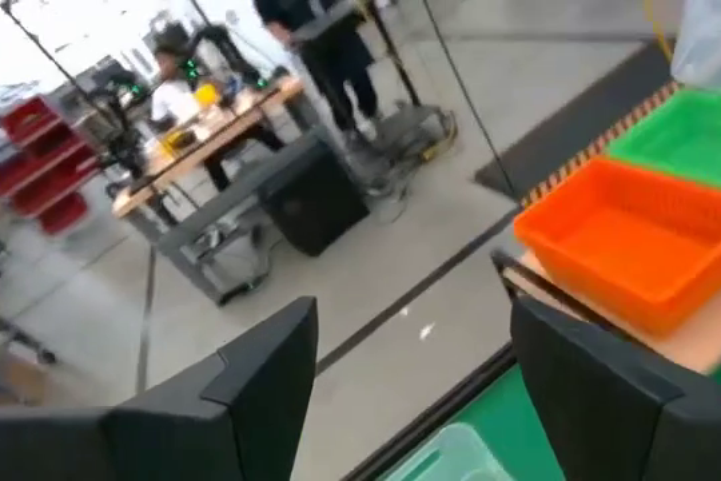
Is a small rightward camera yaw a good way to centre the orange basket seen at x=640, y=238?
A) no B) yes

B

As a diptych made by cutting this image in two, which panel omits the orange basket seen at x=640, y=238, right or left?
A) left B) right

A

